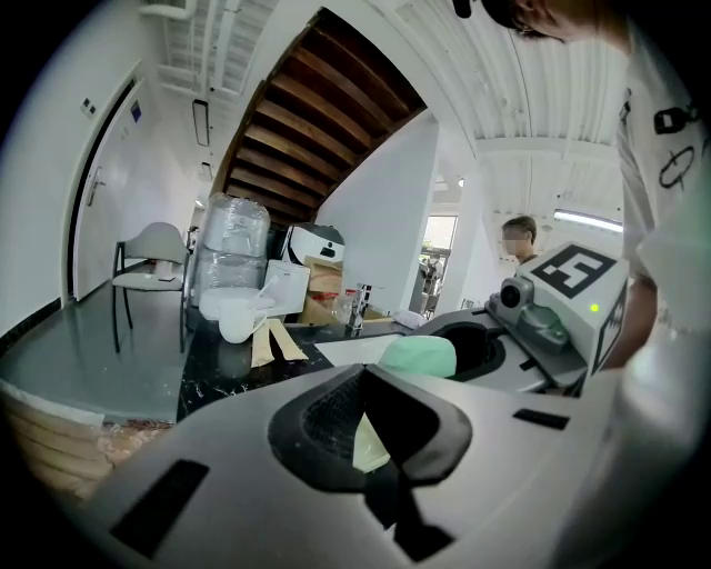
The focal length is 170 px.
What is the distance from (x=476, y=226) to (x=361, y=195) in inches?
52.64

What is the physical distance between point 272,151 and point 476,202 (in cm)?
235.4

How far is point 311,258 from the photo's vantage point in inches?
53.87

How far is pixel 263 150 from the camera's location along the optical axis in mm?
1379

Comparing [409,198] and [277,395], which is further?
[409,198]

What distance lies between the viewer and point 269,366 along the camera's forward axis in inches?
10.69

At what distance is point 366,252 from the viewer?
1.60 meters

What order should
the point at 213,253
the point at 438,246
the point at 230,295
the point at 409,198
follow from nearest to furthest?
the point at 230,295, the point at 213,253, the point at 409,198, the point at 438,246

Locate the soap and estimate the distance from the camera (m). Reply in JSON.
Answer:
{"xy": [421, 357], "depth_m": 0.096}

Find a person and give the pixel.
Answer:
(519, 239)

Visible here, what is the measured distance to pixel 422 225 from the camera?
4.188ft

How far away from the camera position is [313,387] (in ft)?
0.24

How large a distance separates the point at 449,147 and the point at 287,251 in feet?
6.79

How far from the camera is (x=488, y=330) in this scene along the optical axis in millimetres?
116

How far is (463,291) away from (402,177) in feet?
4.55

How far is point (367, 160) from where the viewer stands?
1686mm

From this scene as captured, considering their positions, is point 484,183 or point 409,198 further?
point 484,183

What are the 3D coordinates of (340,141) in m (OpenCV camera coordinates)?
(-0.200, -1.544, 1.504)

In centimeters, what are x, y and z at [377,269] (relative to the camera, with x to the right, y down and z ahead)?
(16.6, -12.2, 150.3)
